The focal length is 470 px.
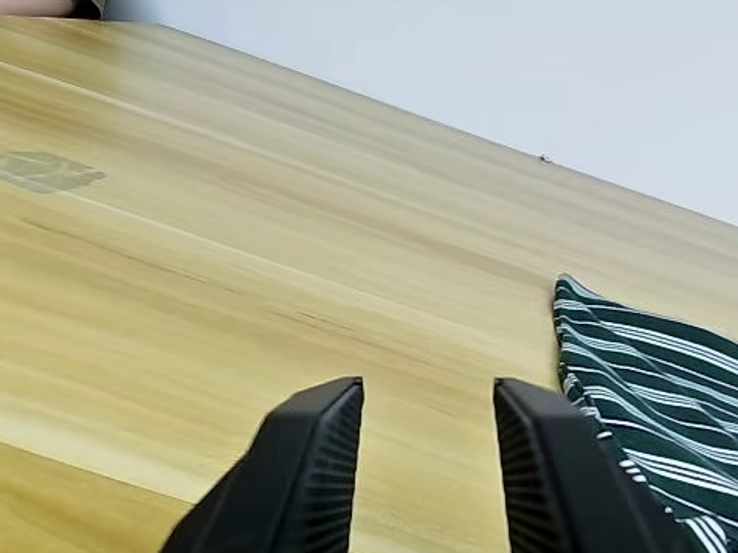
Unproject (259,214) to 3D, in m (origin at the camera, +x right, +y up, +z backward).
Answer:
(-0.072, 0.040, -0.330)

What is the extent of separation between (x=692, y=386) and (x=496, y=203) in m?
0.28

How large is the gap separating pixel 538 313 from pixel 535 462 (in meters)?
0.26

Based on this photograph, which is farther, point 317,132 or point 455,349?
point 317,132

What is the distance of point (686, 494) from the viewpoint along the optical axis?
177 millimetres

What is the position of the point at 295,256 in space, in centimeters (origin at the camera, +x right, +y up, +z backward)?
(-4.4, 1.1, -29.5)

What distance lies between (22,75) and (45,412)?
0.38 m

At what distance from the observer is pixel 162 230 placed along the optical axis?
28.0cm

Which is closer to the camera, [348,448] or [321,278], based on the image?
[348,448]

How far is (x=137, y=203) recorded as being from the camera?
0.30 m

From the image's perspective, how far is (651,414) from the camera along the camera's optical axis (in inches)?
8.97

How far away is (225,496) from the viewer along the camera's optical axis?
0.06m

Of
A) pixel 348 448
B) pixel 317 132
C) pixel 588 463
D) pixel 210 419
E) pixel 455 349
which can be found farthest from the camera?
pixel 317 132

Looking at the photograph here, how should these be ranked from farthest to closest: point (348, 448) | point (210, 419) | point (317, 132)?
point (317, 132), point (210, 419), point (348, 448)

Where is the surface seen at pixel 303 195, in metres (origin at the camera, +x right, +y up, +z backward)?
(-0.049, 0.060, -0.377)

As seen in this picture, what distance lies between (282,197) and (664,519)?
0.34m

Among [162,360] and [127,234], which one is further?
[127,234]

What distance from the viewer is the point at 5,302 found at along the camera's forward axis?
7.96 inches

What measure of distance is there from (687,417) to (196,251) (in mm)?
284

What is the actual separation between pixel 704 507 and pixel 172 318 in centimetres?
24.3

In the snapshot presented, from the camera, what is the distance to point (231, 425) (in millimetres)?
174

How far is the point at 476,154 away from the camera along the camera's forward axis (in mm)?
647

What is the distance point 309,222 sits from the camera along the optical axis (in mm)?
339
